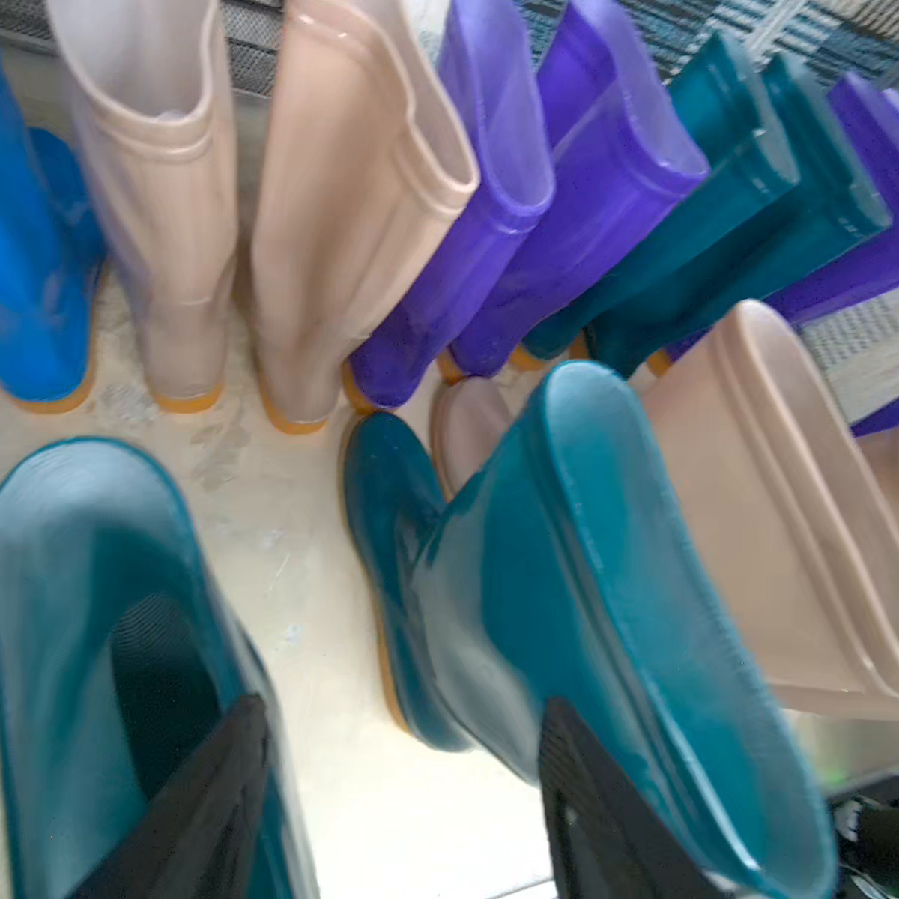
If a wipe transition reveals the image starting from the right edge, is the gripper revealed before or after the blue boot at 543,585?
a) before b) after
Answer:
b)
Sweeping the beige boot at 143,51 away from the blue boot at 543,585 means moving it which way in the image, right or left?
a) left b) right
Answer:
a)
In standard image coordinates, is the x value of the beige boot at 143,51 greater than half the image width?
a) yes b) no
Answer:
b)
